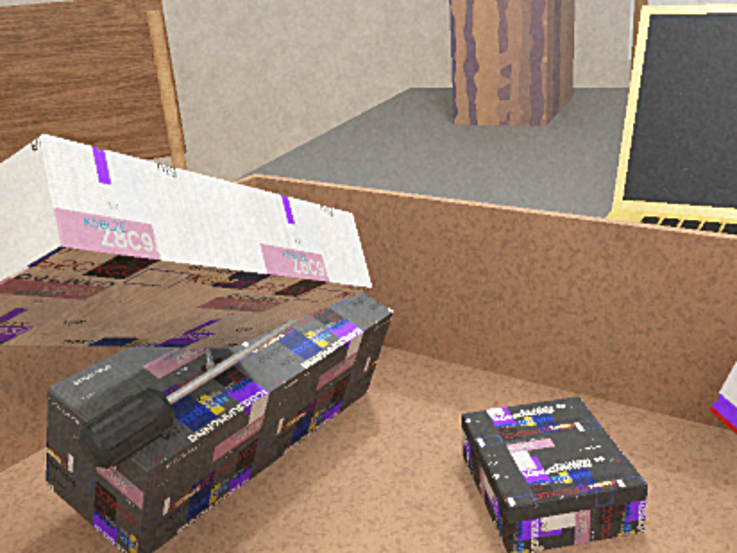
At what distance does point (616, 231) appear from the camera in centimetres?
48.6

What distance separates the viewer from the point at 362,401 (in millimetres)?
550

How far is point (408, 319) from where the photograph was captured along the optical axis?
602 mm

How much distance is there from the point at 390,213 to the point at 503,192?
0.43 metres

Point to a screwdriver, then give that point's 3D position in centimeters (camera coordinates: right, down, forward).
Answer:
[149, 414], at (-9.8, 6.2, 38.0)

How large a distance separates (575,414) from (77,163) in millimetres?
294

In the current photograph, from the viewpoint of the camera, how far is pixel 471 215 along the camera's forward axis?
21.32 inches

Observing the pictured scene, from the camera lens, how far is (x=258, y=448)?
46.4 cm

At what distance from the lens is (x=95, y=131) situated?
1.78m

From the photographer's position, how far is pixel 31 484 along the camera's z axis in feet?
1.61

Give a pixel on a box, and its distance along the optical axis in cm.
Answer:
(117, 256), 28.7 cm

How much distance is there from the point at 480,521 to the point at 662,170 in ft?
1.74

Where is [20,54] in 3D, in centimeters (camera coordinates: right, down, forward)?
(-66.5, -42.3, 168.3)

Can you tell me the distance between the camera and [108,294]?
1.055ft

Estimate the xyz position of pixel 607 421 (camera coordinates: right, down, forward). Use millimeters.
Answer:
(145, 88, 504)
